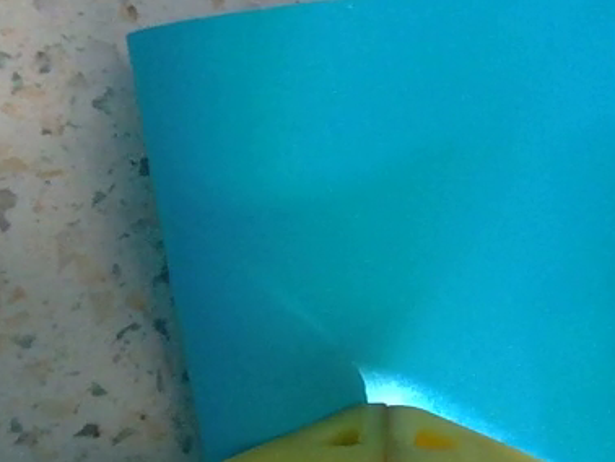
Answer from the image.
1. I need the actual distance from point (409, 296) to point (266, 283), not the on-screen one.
roughly 2.3 centimeters
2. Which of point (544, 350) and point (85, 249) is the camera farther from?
point (544, 350)
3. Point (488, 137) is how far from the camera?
roughly 10.4 centimeters
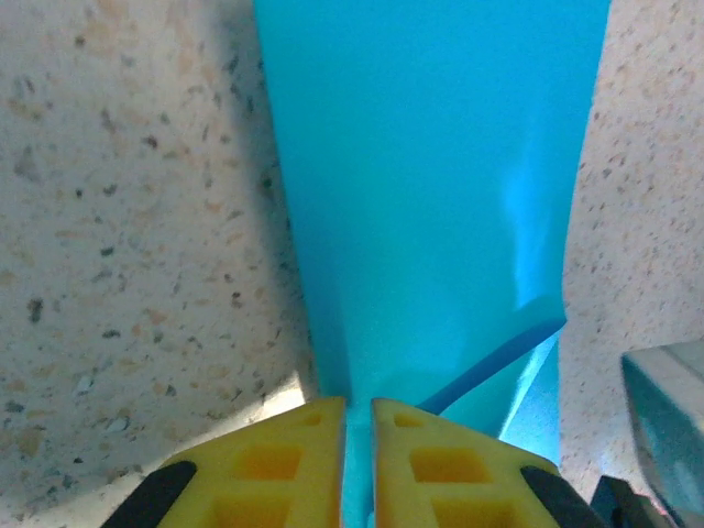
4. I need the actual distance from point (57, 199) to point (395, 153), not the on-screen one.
roughly 6.3 centimeters
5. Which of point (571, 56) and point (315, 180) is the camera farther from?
point (571, 56)
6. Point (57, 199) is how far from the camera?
roughly 7.3 centimeters
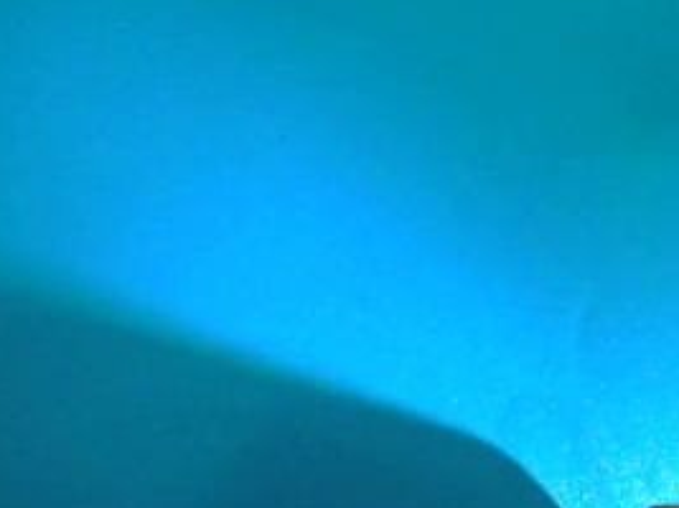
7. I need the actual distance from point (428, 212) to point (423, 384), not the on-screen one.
roughly 1.6 centimeters
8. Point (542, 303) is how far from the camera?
roughly 10.0 centimeters
